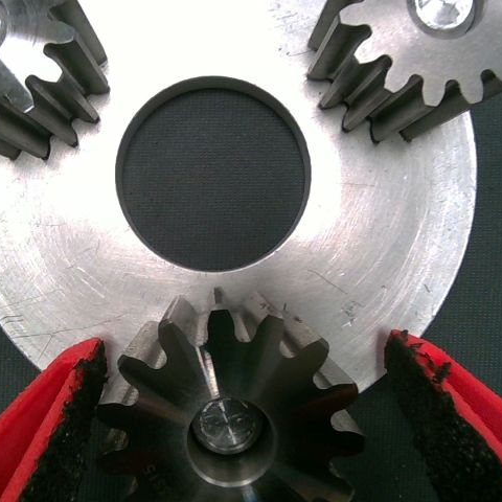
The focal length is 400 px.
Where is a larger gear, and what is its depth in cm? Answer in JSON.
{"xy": [226, 413], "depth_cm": 8.3}
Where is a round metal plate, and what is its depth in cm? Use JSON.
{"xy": [366, 266], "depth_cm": 10.5}
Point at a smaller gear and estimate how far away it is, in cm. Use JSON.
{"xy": [410, 63], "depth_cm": 7.8}
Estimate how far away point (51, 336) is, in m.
0.105
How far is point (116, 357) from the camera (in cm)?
10.4
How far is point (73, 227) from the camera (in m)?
0.104
